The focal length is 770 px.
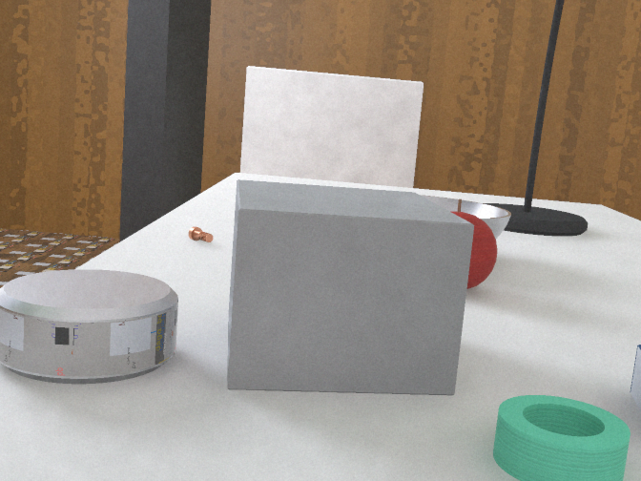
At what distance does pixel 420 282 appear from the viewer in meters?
0.36

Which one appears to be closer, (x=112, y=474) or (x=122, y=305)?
(x=112, y=474)

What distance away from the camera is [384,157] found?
1.91 meters

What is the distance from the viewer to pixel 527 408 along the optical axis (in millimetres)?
315

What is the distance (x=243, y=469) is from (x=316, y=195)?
172 millimetres

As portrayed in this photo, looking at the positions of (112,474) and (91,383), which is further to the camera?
(91,383)

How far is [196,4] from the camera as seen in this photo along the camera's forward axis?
7.371 ft

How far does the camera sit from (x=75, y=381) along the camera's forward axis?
35.2cm

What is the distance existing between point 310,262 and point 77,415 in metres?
0.12

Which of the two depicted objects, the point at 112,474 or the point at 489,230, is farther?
the point at 489,230

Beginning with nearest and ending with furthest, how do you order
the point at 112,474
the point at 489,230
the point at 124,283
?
the point at 112,474 < the point at 124,283 < the point at 489,230

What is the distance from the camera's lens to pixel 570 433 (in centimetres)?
31.9

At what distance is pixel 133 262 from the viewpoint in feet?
1.97

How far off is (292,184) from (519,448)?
0.724ft

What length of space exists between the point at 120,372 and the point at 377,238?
13.2 centimetres

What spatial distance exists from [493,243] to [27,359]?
1.143 feet

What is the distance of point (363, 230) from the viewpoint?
353 millimetres

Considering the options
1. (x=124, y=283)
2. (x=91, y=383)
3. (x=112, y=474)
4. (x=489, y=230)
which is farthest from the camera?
(x=489, y=230)

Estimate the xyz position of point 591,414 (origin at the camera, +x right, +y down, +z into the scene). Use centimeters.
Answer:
(11.1, 7.1, 31.2)

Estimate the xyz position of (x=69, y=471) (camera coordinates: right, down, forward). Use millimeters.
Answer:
(-88, 81, 275)

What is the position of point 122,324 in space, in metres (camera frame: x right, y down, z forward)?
(-0.089, 0.038, 0.352)

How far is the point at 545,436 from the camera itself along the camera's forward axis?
286 millimetres

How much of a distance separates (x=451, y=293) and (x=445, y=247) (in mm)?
22
